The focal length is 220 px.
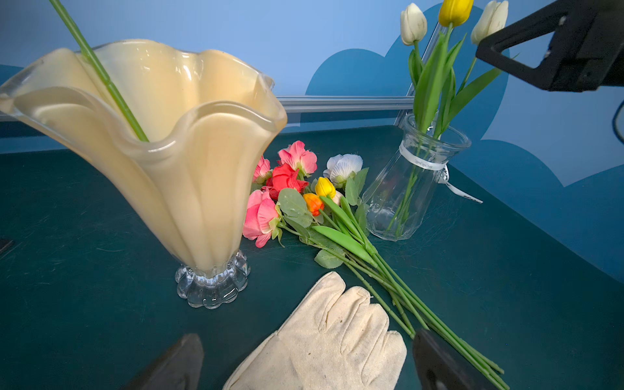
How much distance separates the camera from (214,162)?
0.132 metres

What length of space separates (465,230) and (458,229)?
0.019 m

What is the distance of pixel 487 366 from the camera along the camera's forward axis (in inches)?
10.61

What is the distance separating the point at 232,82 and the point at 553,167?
720 millimetres

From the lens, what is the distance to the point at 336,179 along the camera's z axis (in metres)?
0.439

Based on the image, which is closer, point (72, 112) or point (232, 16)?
point (72, 112)

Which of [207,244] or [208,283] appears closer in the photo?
[207,244]

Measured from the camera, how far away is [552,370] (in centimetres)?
28.8

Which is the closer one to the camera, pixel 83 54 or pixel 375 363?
pixel 83 54

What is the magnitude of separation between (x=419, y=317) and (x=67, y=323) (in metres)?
0.404

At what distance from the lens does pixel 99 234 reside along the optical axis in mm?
292

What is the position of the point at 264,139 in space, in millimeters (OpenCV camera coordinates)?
(-28, -40, 137)

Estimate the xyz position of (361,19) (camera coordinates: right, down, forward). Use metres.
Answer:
(0.129, -0.429, 0.529)

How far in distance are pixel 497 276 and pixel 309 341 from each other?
0.352 metres

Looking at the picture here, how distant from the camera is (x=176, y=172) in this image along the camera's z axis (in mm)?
118

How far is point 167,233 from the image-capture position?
0.176 metres

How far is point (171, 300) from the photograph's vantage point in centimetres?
25.7

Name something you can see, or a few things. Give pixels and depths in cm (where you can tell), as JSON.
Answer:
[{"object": "glove", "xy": [330, 344], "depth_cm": 25.3}, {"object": "tabletop", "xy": [84, 236], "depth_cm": 28.7}, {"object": "amber vase", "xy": [162, 152], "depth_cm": 10.3}, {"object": "clear vase", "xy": [415, 188]}]
